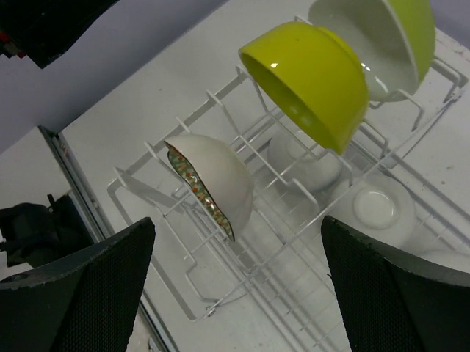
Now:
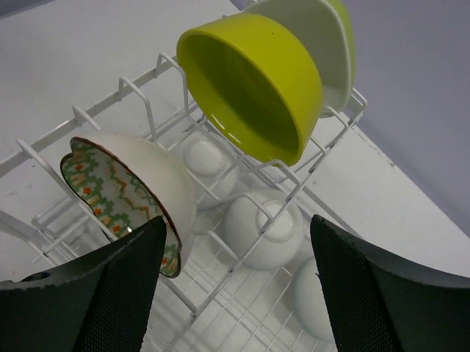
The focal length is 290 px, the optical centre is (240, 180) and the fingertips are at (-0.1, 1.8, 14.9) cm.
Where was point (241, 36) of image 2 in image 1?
[267, 50]
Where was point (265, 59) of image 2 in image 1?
[285, 67]
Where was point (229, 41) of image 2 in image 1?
[258, 58]
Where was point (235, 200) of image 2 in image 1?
[339, 183]
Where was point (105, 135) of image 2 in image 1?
[186, 138]
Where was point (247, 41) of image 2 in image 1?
[271, 54]
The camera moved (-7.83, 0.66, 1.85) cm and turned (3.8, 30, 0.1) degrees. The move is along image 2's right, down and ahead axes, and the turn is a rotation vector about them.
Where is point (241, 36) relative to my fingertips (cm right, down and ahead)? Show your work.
Match in image 1: (267, 50)
Lens distortion: small
With the camera's turn undone = (267, 50) rotated by (-3.8, -30, -0.1) degrees = (108, 62)
Disparity in x = 108 − 241 = -133 px
Pixels from centre = 108 − 240 = -132 px
Depth = (focal length × move right − pixels from centre × move ahead) ÷ disparity = (290 × (-7.83) − (-132) × 1.85) ÷ (-133) = (-2270.7 − (-244.2)) ÷ (-133) = -2026.5 ÷ (-133) = 15.2 cm
Right of the camera = (x − centre x) × depth ÷ focal length = (241 − 240) × 15.2 ÷ 290 = 0.1 cm
Down from the camera = (y − centre y) × depth ÷ focal length = (36 − 180) × 15.2 ÷ 290 = -7.5 cm
Offset = (right, down, depth) − fingertips = (0.1, -7.5, 15.2) − (-0.1, 1.8, 14.9) = (0.2, -9.3, 0.3) cm
Between the fingers? no
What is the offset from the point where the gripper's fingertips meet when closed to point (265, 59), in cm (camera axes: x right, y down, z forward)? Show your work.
Match in image 1: (285, 67)
Lens distortion: small
With the camera's turn undone = (285, 67) rotated by (-3.8, -30, -0.1) degrees = (128, 83)
Disparity in x = 128 − 265 = -137 px
Pixels from centre = 128 − 240 = -112 px
Depth = (focal length × move right − pixels from centre × move ahead) ÷ disparity = (290 × (-7.83) − (-112) × 1.85) ÷ (-137) = (-2270.7 − (-207.2)) ÷ (-137) = -2063.5 ÷ (-137) = 15.1 cm
Right of the camera = (x − centre x) × depth ÷ focal length = (265 − 240) × 15.1 ÷ 290 = 1.3 cm
Down from the camera = (y − centre y) × depth ÷ focal length = (59 − 180) × 15.1 ÷ 290 = -6.3 cm
Offset = (right, down, depth) − fingertips = (1.3, -6.3, 15.1) − (-0.1, 1.8, 14.9) = (1.4, -8.1, 0.2) cm
Between the fingers? no
